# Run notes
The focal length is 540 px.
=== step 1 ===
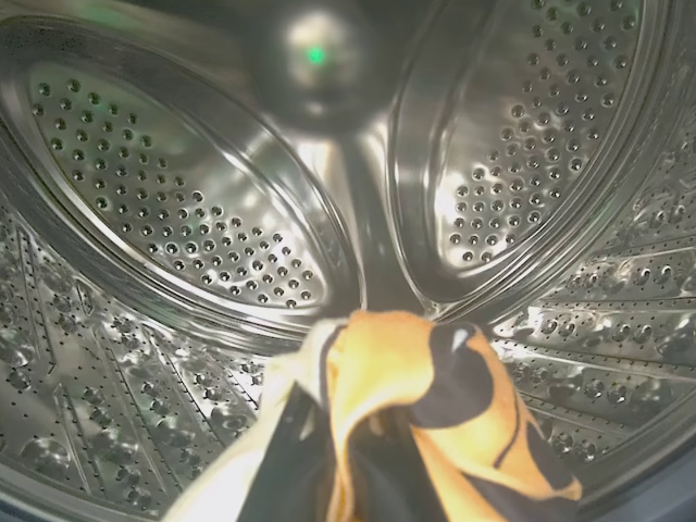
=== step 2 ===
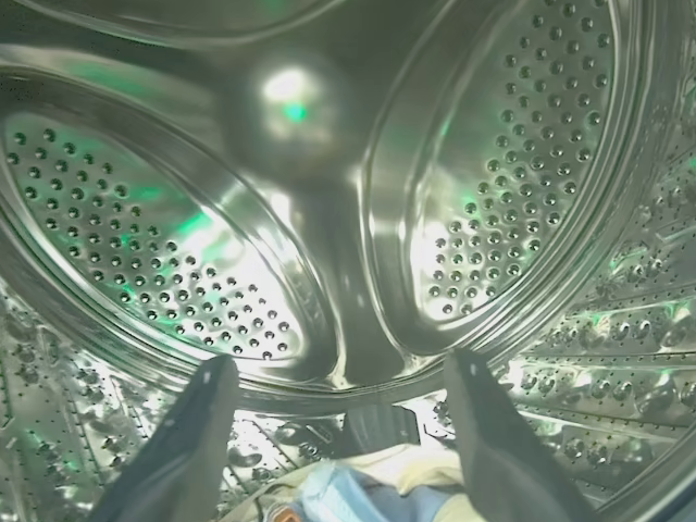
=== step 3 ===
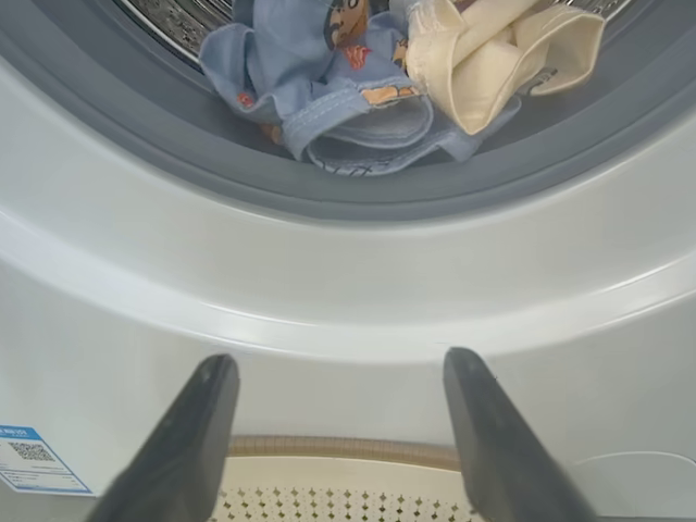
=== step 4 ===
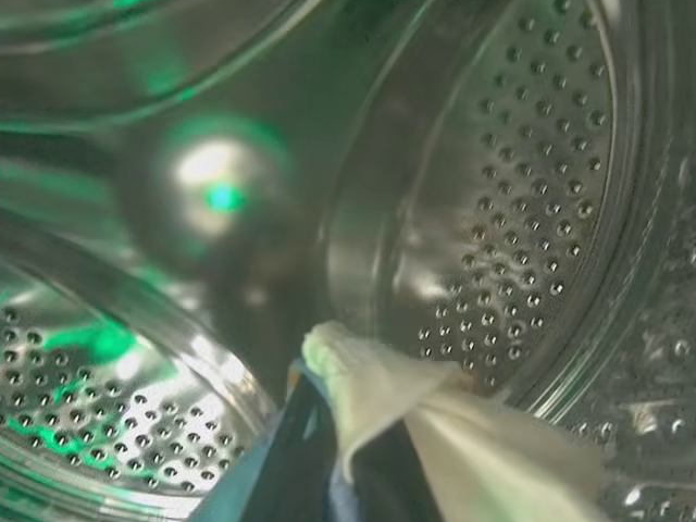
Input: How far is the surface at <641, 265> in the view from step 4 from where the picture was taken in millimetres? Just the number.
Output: 286
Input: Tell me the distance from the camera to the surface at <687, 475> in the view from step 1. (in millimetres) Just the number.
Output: 165
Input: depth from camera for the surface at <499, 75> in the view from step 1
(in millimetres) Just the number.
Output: 373
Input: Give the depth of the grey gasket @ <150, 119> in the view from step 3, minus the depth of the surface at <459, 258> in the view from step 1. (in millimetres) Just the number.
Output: -202
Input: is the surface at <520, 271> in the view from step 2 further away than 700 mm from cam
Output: Nope
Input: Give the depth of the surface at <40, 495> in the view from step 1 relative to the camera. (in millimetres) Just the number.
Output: 206
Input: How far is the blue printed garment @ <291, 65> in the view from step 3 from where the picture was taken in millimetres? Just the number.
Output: 215
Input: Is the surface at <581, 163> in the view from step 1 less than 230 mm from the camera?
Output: Nope
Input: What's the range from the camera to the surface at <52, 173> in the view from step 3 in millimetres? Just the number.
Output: 238
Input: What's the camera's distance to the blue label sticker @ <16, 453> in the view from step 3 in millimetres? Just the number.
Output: 385
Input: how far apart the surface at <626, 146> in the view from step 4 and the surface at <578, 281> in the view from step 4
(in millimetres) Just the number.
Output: 79
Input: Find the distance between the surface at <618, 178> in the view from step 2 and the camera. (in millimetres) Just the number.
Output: 357
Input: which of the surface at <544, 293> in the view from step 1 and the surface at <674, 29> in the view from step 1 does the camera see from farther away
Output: surface at <544, 293> in the view from step 1
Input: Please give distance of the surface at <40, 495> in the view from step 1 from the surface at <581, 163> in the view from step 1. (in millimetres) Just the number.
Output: 388
